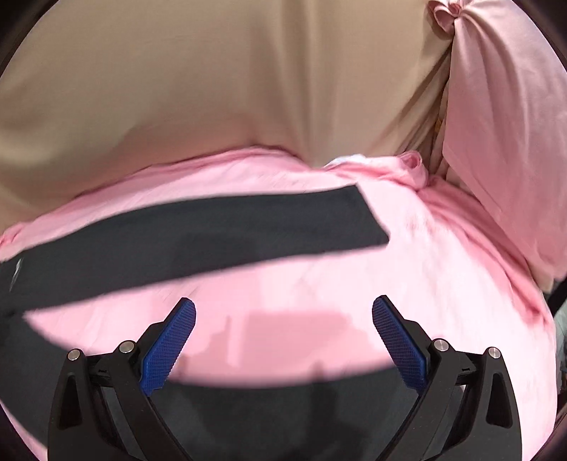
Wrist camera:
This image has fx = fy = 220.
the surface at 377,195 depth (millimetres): 314
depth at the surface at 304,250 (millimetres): 243
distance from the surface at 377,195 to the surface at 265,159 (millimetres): 201
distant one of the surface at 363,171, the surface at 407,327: surface at 363,171
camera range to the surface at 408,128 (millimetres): 327
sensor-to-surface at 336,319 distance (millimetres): 183
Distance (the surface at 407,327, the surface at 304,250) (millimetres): 171
